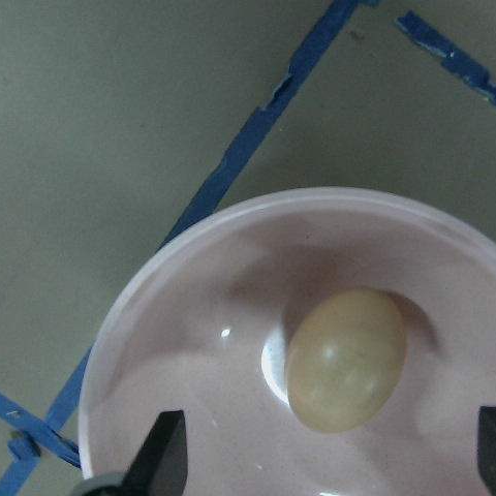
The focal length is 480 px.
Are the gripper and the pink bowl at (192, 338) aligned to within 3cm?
no

